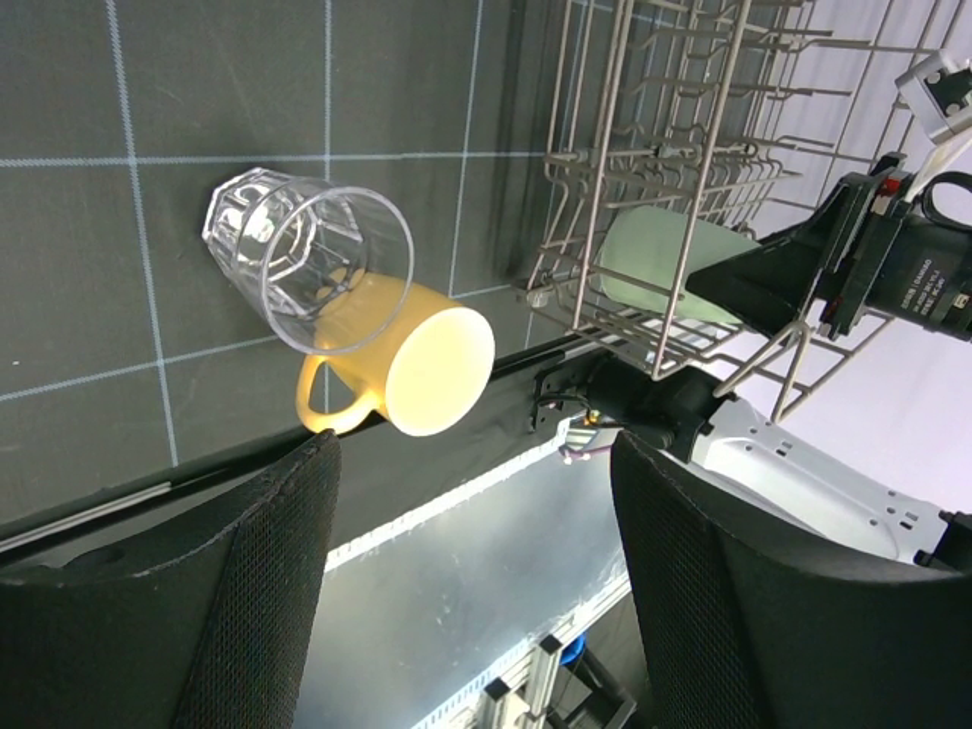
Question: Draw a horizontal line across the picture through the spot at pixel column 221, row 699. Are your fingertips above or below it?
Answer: above

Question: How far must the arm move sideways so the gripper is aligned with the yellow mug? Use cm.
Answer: left by 3.1 cm

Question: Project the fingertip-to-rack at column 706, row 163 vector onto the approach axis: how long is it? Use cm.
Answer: about 21.4 cm

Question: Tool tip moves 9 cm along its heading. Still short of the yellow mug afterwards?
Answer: yes

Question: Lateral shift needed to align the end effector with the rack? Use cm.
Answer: right by 12.7 cm

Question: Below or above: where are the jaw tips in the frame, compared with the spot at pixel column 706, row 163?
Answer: below

